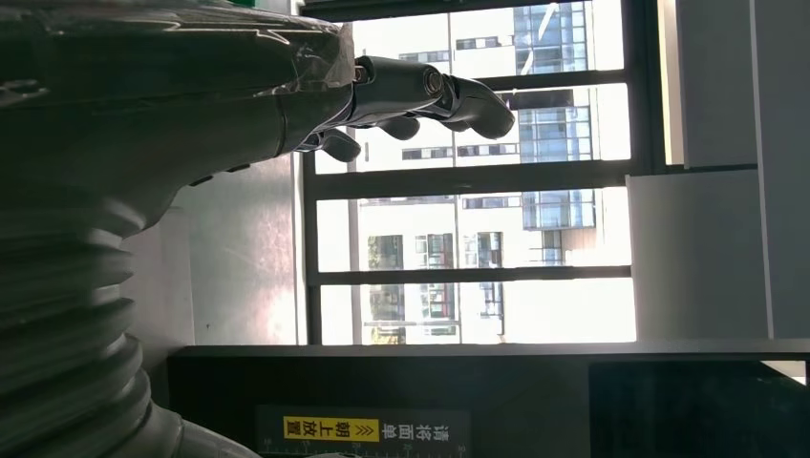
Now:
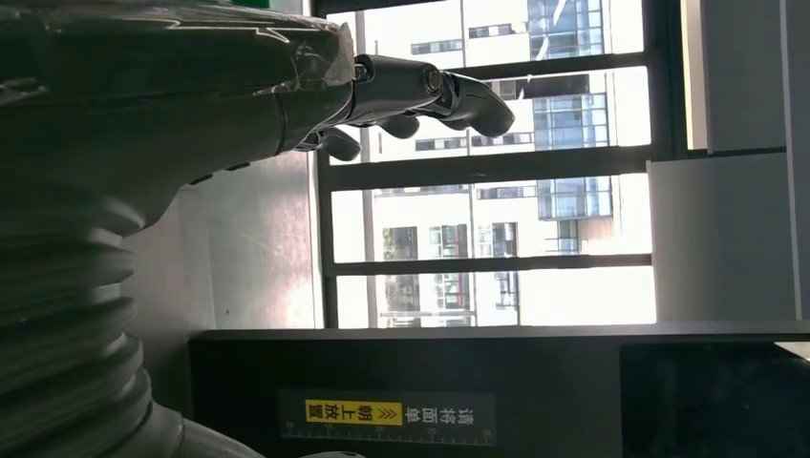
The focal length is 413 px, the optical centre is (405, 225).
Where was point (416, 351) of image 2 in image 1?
[394, 368]
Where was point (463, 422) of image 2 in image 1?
[439, 438]
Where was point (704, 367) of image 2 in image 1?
[668, 385]
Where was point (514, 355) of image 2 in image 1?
[488, 373]
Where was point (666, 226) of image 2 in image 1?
[645, 239]
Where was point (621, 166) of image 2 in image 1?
[602, 180]
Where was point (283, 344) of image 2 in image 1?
[262, 361]
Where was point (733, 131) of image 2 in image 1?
[708, 148]
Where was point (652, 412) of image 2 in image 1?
[620, 429]
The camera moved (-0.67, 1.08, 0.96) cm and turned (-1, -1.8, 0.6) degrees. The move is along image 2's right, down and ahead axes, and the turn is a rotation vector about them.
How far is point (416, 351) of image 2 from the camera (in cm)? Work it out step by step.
Match in image 1: (394, 368)
Lens distortion: small
Without the rotation = (394, 368) rotated by (1, 1.8, -0.6) degrees = (408, 360)
Shift in y = 360 - 351 = 9 px, too small to triangulate
Depth by eye ~ 34.4 cm
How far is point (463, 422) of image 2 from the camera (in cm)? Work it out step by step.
Match in image 1: (439, 438)
Lens distortion: small
Without the rotation = (439, 438) rotated by (1, 1.8, -0.6) degrees = (454, 429)
Shift in x = 454 - 463 = -9 px, too small to triangulate
Depth by eye ~ 33.6 cm
